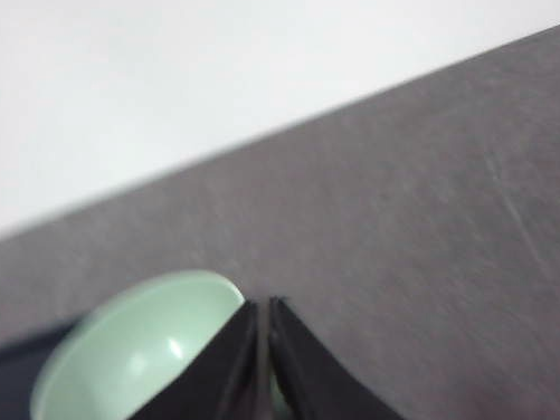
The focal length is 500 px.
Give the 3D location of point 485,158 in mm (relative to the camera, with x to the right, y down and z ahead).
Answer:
(183, -46, 457)

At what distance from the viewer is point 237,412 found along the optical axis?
8.7 cm

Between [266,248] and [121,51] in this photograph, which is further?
[121,51]

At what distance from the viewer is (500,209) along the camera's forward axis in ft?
1.27

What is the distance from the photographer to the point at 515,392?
25.9 centimetres

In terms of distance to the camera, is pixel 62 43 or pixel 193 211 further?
pixel 62 43

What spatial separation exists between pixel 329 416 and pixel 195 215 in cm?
51.2

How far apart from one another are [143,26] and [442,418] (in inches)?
22.94

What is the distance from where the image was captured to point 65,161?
73.8cm

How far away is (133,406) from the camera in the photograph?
0.36m

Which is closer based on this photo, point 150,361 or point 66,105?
point 150,361

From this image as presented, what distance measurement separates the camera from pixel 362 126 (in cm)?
62.4

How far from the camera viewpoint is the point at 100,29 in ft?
2.14

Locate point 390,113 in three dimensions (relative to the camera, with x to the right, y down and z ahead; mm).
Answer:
(136, -120, 627)

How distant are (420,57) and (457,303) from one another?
46.2 centimetres

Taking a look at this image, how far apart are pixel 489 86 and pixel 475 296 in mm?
352

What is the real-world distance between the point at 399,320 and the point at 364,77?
453mm

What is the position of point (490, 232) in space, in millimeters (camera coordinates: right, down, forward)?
(149, 16, 368)

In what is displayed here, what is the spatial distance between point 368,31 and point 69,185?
48.7 cm

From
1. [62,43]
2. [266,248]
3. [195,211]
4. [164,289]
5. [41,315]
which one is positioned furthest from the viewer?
[62,43]

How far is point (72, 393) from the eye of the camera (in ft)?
1.12

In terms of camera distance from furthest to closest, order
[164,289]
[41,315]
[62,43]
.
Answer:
[62,43]
[41,315]
[164,289]

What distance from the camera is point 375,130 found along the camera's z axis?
599 mm
